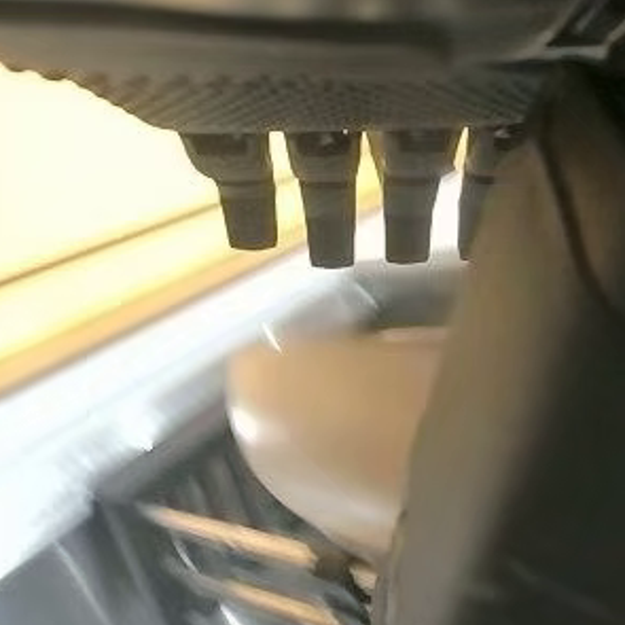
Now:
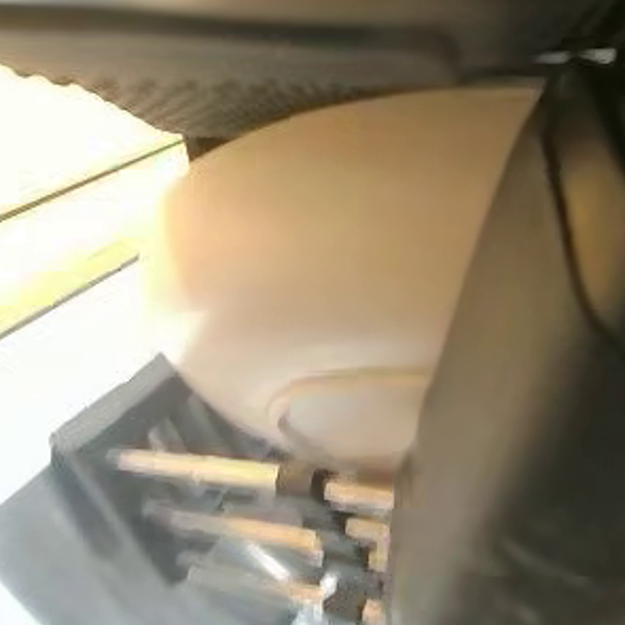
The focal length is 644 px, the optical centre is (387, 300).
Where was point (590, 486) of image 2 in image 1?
on the gripper
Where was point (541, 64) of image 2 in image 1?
on the gripper
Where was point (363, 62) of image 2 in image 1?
on the gripper
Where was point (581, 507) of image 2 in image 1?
on the gripper
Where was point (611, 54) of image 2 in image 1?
on the gripper
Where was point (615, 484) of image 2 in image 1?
on the gripper
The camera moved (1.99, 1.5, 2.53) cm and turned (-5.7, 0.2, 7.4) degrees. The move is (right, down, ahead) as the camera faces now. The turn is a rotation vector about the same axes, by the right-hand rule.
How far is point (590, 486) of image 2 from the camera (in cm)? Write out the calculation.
Same point in image 1: it moves with the camera, so can't triangulate
Depth by eye: about 6.1 cm
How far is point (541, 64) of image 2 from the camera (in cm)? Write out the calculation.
Same point in image 1: it moves with the camera, so can't triangulate
Depth by eye: about 6.6 cm
